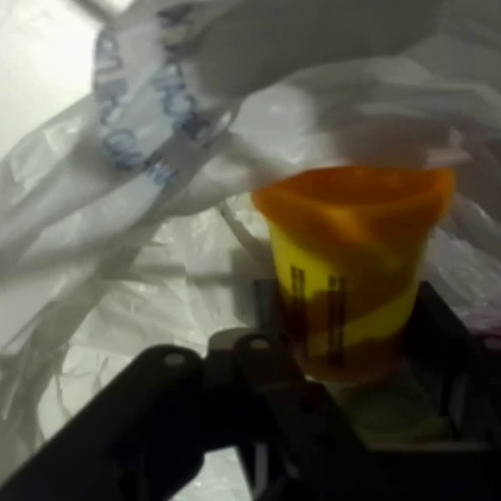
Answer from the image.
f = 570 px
(1) What's the minimum gripper opening that fits around the orange lid at [352, 214]?
Solution: Around 0.018 m.
(2) Please estimate the real-world length of the orange lid at [352, 214], taking its longest visible dimension.
Solution: Around 0.044 m.
(3) Can you tell how far the orange lid at [352, 214] is from the camera?
Solution: Around 0.126 m.
